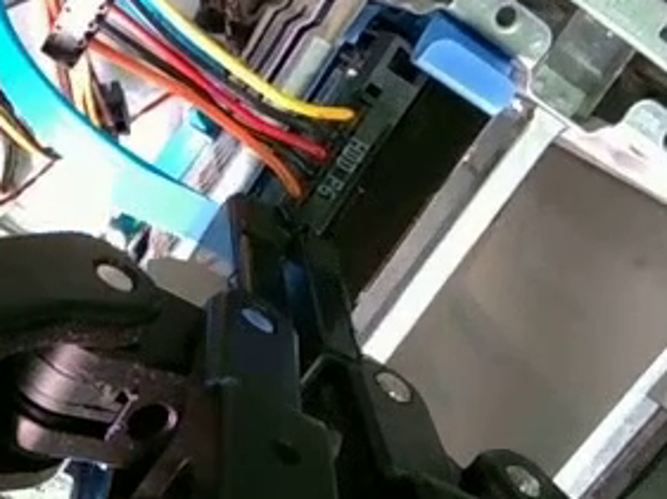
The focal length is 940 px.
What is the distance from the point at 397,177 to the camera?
16.8 cm

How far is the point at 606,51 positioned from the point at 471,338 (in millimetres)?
135

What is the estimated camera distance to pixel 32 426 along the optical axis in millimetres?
109

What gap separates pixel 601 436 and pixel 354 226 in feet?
0.190

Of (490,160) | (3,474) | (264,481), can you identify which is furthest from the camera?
(490,160)

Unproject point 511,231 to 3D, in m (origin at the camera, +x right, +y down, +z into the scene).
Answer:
(0.054, -0.005, 0.300)

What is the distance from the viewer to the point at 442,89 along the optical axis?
0.165 meters

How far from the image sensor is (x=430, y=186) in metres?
0.170

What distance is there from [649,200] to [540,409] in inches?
2.17

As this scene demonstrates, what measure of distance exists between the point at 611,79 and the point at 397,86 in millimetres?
37

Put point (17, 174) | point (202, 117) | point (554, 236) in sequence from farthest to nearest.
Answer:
point (17, 174)
point (554, 236)
point (202, 117)

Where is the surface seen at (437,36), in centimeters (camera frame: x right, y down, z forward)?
(1.6, -3.4, 15.8)

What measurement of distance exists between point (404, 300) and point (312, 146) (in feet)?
0.115

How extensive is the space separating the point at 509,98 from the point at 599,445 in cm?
6.4

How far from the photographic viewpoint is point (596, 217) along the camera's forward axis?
0.254 meters

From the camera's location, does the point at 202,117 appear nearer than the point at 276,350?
No

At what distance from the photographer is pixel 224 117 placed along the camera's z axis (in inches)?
6.26

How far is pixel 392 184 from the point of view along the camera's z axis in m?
0.168

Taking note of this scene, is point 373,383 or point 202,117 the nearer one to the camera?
point 373,383

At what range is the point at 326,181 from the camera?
0.518 feet

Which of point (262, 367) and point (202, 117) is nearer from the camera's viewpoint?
point (262, 367)

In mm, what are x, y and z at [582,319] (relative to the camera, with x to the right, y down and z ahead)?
(59, 17, 236)

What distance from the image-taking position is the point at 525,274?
10.92 inches
